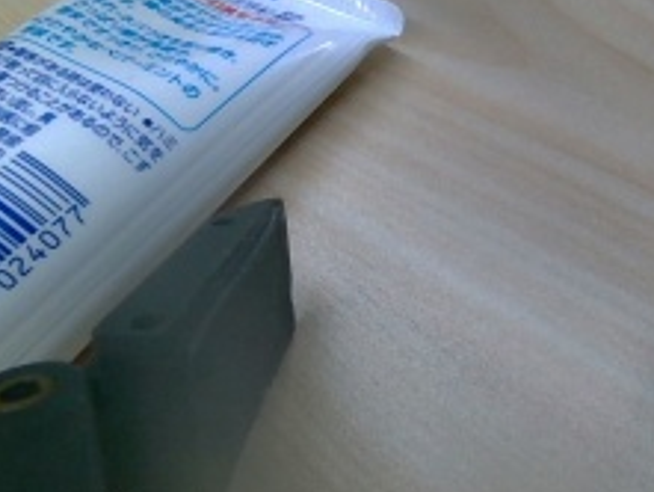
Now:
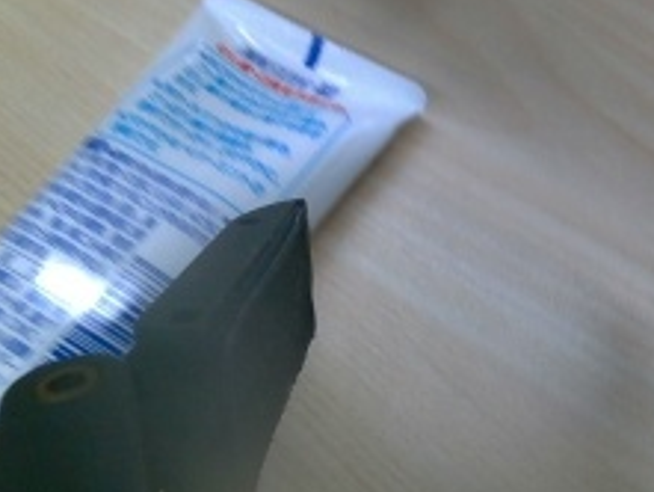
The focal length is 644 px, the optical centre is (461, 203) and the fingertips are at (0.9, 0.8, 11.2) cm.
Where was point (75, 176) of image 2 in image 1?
out of view
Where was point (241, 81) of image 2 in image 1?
[189, 3]
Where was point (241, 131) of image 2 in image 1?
[179, 41]
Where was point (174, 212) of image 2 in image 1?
[82, 109]
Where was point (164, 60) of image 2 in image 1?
out of view
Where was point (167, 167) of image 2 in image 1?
[80, 65]
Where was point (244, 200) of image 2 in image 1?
[172, 102]
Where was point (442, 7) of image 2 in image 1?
out of view
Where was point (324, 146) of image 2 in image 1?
[279, 55]
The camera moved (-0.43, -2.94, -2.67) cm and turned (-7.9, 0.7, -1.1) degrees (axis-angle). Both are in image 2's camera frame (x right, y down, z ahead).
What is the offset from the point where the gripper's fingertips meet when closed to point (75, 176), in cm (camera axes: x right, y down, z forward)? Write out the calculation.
Match in image 1: out of view, so can't triangulate
Estimated depth ≈ 11.9 cm
Right of the camera = (x - centre x) × depth / focal length = (75 - 461) × 11.9 / 644 = -7.1 cm
Down from the camera = (y - centre y) × depth / focal length = (176 - 203) × 11.9 / 644 = -0.5 cm
From the fingertips = (right, down, depth) - fingertips = (-7.1, -0.5, 11.9) - (0.9, 0.8, 11.2) = (-8.0, -1.3, 0.7) cm
Between the fingers? no
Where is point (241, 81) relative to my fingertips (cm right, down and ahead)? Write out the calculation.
Match in image 1: (189, 3)
Lens distortion: small
Without the rotation = (189, 3) rotated by (7.9, -0.7, 1.1) degrees = (169, -107)
Parallax in y = -107 - 81 = -188 px
Pixels from centre = -107 - 203 = -310 px
Depth = (focal length × move down - pixels from centre × move ahead) / parallax = (644 × (-2.94) - (-310) × (-2.67)) / (-188) = (-1893.36 - 827.7) / (-188) = -2721.06 / (-188) = 14.5 cm
Right of the camera = (x - centre x) × depth / focal length = (241 - 461) × 14.5 / 644 = -5.0 cm
Down from the camera = (y - centre y) × depth / focal length = (81 - 203) × 14.5 / 644 = -2.7 cm
From the fingertips = (right, down, depth) - fingertips = (-5.0, -2.7, 14.5) - (0.9, 0.8, 11.2) = (-5.9, -3.5, 3.3) cm
Between the fingers? no
